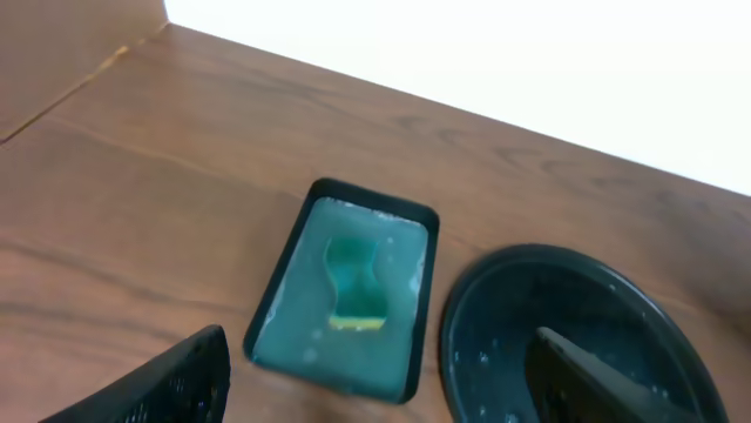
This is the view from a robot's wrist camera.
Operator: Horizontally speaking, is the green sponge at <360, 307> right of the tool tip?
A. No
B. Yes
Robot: A
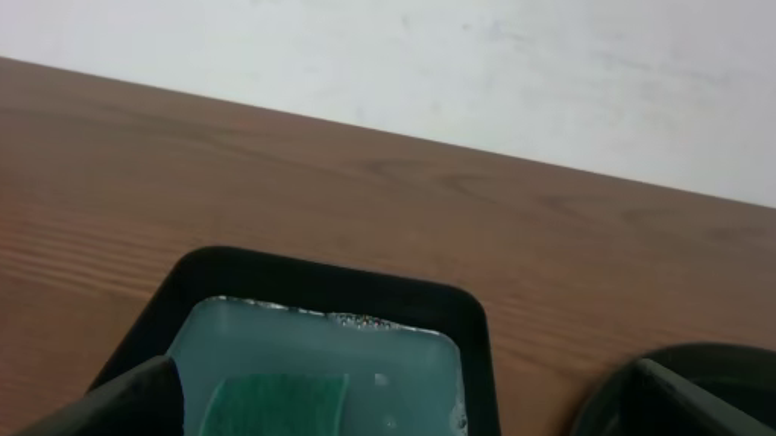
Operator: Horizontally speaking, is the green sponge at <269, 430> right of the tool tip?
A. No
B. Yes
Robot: A
